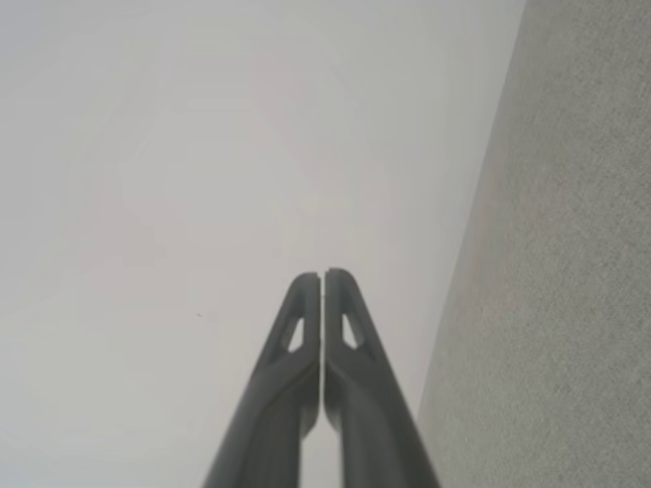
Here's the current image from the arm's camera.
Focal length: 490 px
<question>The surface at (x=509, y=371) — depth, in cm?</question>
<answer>34 centimeters</answer>
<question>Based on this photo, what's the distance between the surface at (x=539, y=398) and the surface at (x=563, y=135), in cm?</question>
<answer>15 centimeters</answer>
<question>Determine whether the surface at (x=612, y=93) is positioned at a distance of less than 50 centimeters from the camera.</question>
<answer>Yes</answer>
